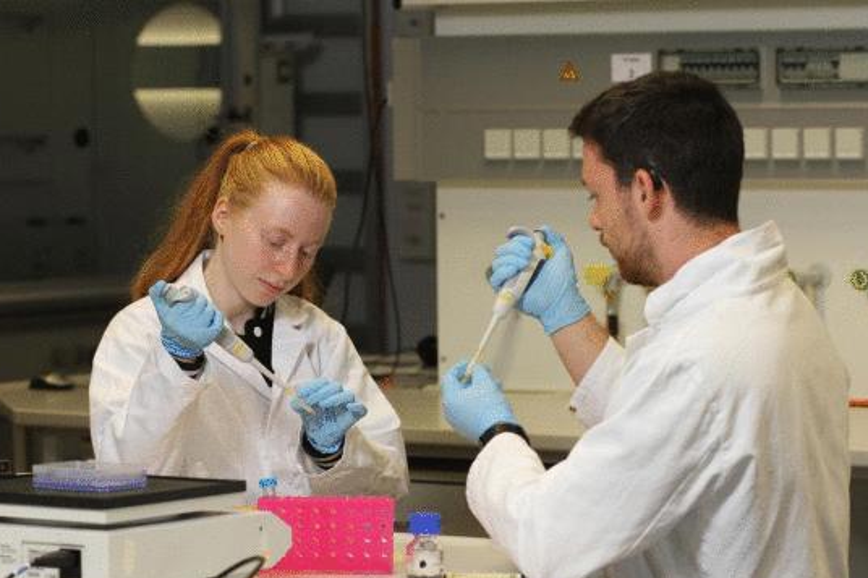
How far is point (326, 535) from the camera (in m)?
3.750
